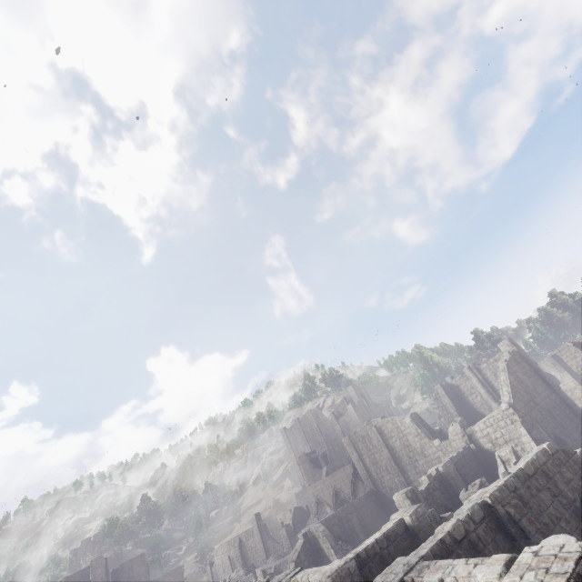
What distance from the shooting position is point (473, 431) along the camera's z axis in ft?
82.6

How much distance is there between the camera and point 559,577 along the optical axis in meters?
4.85

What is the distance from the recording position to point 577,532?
10.9 m

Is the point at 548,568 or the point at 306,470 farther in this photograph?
the point at 306,470

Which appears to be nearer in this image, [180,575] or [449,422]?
[449,422]

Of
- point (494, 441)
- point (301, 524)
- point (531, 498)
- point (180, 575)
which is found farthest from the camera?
point (180, 575)

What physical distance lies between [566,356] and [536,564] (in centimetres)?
3777

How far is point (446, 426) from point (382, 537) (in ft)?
97.1

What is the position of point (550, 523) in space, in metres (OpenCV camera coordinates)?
(9.64, 8.63, 10.80)

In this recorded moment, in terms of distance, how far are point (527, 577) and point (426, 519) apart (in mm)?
9709

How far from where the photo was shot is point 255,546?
45.8m

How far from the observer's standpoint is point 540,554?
5.68 meters

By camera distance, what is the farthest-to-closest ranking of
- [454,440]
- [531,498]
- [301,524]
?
[301,524] > [454,440] > [531,498]

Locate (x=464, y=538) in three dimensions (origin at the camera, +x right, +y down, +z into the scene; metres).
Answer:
(5.60, 8.01, 9.41)

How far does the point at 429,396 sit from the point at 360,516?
43315mm

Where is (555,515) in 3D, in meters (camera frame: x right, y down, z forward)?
(10.08, 8.55, 11.10)

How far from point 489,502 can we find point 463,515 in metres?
1.18

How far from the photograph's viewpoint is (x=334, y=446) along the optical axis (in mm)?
56094

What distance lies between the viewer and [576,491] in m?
12.2

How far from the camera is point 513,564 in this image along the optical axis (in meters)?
5.93

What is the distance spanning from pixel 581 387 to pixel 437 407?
2867 centimetres

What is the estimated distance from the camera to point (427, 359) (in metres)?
71.2

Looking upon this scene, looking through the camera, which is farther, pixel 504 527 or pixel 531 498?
pixel 531 498
